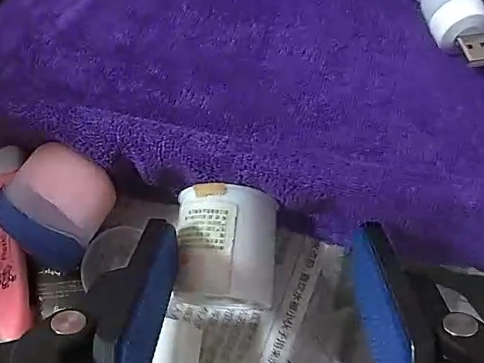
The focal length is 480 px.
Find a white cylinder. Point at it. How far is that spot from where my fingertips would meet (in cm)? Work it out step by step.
Where the fingertips would meet: pixel (269, 242), depth ≈ 12.9 cm
White cylinder: pixel (226, 226), depth ≈ 12.1 cm
Forward = object depth - fingertip depth = 12.1 - 12.9 = -0.8 cm
Right of the fingertips ≈ -1.1 cm
Down from the fingertips ≈ -0.7 cm
Distance = √(forward² + right² + down²) = √((-0.8)² + (-1.1)² + (-0.7)²) = 1.5 cm
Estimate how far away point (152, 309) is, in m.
0.09
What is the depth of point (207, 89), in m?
0.17
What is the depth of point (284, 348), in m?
0.13
